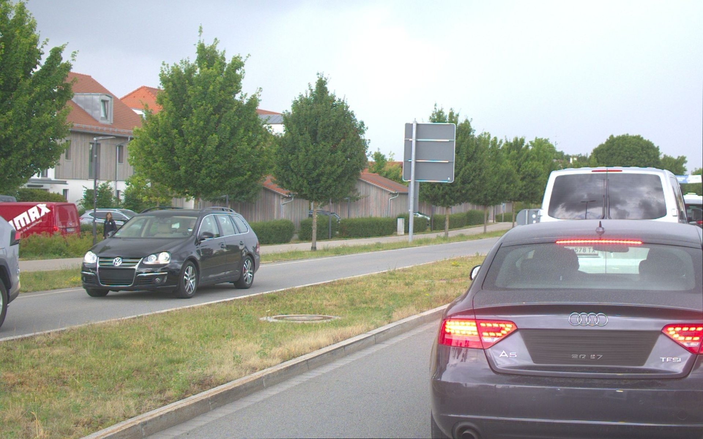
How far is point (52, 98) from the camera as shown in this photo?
27.4 meters

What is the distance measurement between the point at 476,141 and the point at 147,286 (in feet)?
176

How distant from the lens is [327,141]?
5052 cm

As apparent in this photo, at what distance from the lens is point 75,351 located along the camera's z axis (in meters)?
11.8

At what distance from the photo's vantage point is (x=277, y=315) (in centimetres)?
1625

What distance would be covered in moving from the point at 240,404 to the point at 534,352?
3751mm

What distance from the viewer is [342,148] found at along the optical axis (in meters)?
50.0

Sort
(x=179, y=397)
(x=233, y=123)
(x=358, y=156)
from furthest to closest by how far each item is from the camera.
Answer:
(x=358, y=156)
(x=233, y=123)
(x=179, y=397)

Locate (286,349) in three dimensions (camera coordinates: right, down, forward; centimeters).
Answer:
(-60, 127, 1193)

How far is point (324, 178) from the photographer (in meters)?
49.7

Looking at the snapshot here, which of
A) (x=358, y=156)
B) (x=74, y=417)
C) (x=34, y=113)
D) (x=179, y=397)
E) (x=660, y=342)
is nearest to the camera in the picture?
(x=660, y=342)

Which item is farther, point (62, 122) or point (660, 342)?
point (62, 122)

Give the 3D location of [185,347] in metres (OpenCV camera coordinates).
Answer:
(-1.61, 1.29, 12.34)

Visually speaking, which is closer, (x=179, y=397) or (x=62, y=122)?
(x=179, y=397)

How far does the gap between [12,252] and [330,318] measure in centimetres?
409

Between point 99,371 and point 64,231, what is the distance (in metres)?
33.7

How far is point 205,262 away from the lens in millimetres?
20192

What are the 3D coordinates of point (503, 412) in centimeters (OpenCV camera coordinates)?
(75, 96, 613)

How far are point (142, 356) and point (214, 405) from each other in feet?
9.21

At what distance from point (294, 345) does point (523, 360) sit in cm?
625

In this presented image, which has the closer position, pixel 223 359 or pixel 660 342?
pixel 660 342

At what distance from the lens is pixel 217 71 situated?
38.1 m

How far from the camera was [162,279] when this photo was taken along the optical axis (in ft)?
64.0
